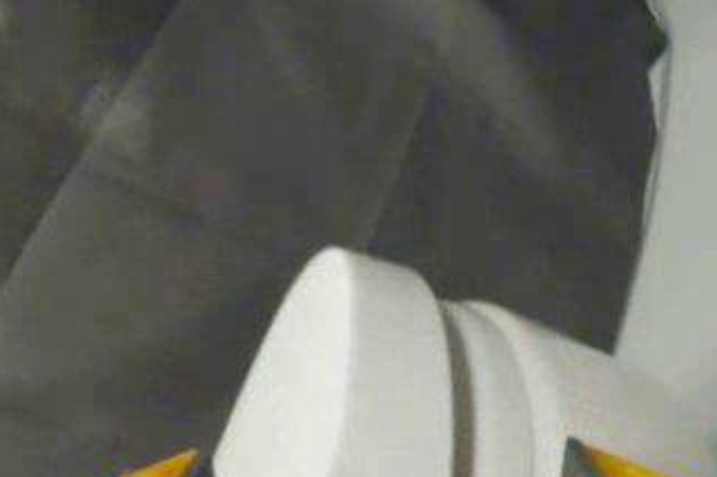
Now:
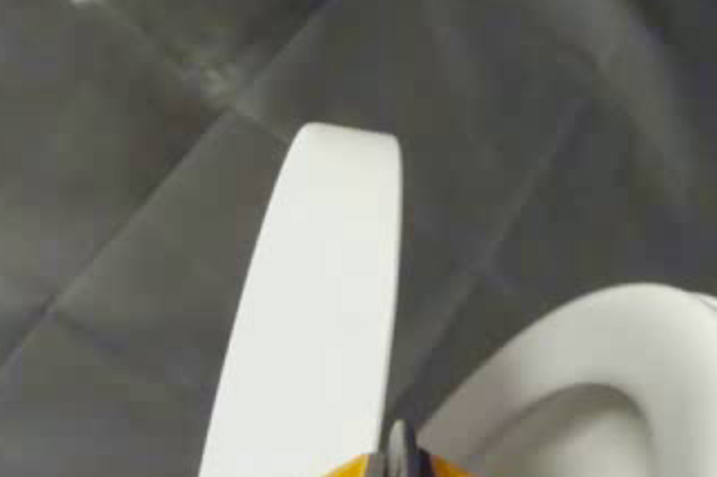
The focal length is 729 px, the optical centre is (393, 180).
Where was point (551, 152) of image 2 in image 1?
[404, 149]
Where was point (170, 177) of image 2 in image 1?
[30, 238]
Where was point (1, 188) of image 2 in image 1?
out of view
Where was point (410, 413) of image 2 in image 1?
hidden
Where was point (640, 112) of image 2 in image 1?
[491, 93]
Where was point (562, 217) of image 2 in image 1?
[427, 213]
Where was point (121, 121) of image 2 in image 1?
out of view
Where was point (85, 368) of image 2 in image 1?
out of view
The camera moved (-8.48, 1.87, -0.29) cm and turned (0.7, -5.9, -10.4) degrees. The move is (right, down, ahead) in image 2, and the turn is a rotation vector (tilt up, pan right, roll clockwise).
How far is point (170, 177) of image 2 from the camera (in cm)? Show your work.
Same point in image 1: (30, 238)
Lens distortion: too large to triangulate
Depth by eye ≈ 75.6 cm
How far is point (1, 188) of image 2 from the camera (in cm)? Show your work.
Same point in image 1: out of view, so can't triangulate
Depth by eye ≈ 69.9 cm
